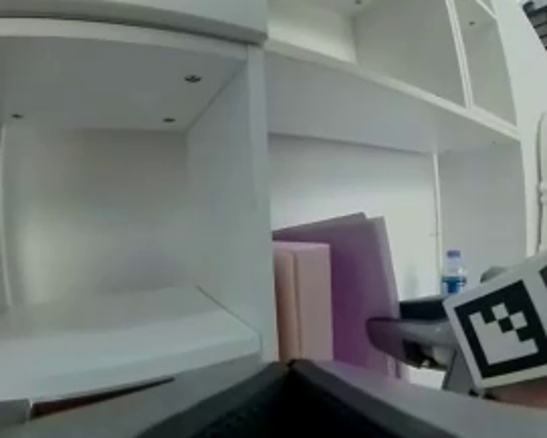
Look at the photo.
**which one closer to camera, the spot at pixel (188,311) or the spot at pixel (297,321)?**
the spot at pixel (297,321)

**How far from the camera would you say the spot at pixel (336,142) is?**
63.9 cm

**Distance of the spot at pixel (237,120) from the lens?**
26.4 cm

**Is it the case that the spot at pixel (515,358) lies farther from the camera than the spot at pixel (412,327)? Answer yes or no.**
no

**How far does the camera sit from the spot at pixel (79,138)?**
40.6 cm

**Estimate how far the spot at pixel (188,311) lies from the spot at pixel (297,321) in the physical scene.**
12.6 cm

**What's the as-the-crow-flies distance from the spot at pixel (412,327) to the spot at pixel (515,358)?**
9.8 cm

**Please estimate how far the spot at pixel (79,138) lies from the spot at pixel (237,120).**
29.3 cm

